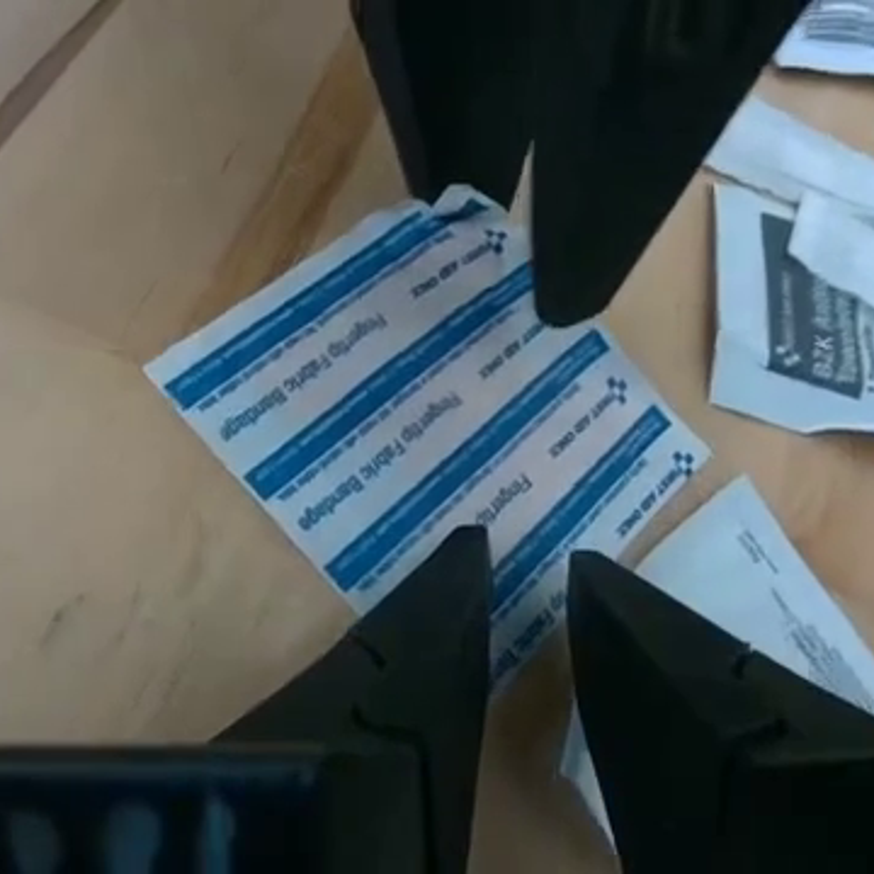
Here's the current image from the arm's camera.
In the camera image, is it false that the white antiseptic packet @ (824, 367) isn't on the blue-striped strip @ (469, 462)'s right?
yes

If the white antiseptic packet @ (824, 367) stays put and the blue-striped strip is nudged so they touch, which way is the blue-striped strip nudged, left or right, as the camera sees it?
right

